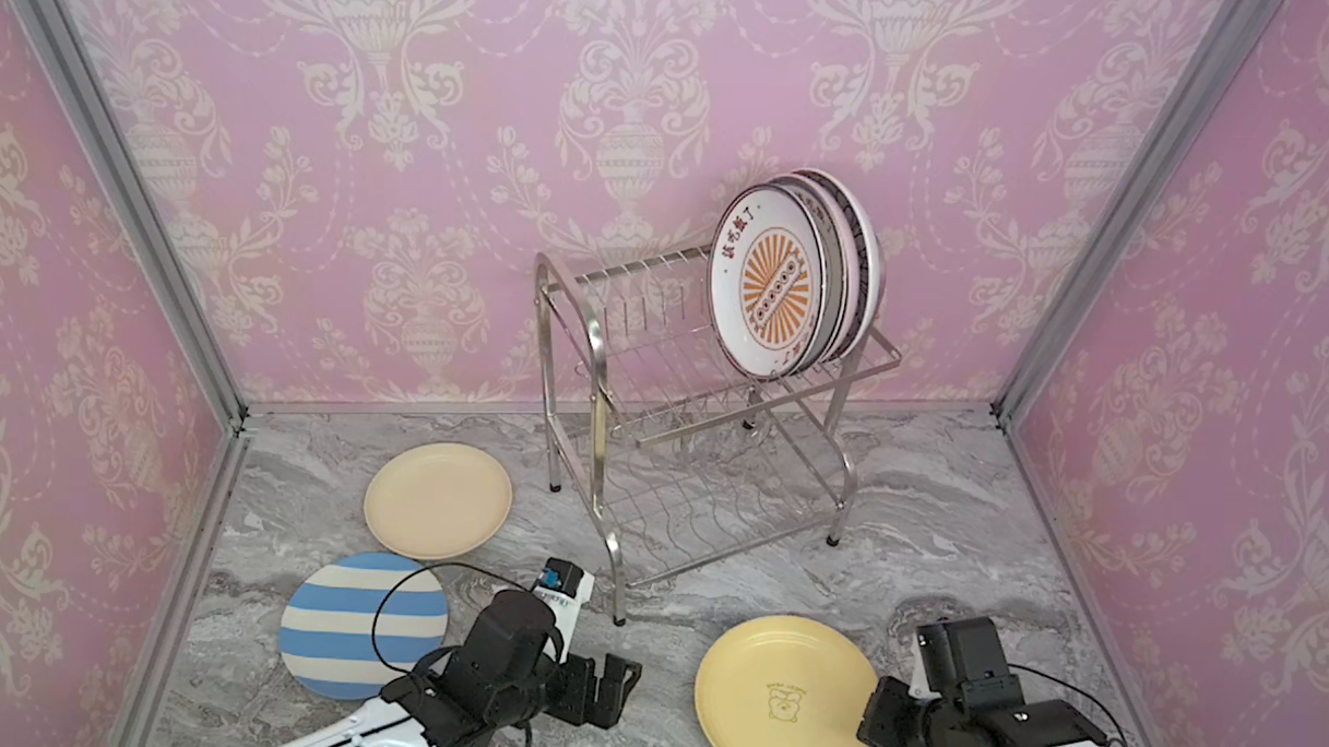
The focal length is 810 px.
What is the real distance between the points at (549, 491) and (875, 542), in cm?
44.4
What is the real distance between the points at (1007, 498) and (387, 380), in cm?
91.5
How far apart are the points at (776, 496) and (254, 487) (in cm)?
73.4
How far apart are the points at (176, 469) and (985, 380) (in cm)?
120.2
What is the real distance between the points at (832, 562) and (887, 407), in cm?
32.9
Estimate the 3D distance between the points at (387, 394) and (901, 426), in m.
0.786
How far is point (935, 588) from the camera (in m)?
1.037
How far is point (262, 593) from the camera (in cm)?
103.6
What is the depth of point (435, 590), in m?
1.026
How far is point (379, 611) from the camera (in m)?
0.728
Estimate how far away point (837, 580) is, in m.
1.044
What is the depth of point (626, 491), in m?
1.064
